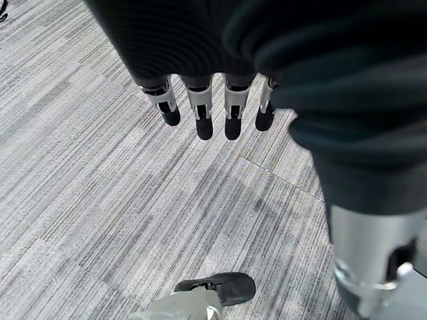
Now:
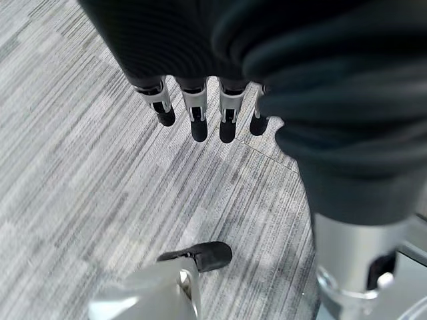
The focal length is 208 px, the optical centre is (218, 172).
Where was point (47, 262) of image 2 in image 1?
[70, 282]
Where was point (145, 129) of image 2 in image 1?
[173, 157]
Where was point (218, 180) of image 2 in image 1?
[241, 207]
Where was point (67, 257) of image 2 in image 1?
[89, 278]
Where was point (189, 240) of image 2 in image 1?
[209, 268]
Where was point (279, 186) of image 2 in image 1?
[307, 216]
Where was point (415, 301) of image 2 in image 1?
out of view
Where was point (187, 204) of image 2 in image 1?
[209, 230]
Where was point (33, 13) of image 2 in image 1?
[83, 59]
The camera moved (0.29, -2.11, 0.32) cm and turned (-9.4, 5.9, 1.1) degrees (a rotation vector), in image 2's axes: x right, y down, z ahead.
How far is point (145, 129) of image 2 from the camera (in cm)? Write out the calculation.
Same point in image 1: (173, 157)
Lens distortion: small
Corrected for the turn = (173, 157) rotated by (9.4, -5.9, -1.1) degrees = (148, 122)
Disparity in y = 122 - 129 = -7 px, too small to triangulate
Depth: about 54.4 cm
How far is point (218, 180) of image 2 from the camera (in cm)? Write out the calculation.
Same point in image 1: (241, 207)
Lens distortion: small
Corrected for the turn = (241, 207) rotated by (9.4, -5.9, -1.1) degrees = (220, 172)
Disparity in y = 172 - 180 = -8 px, too small to triangulate
Depth: about 55.7 cm
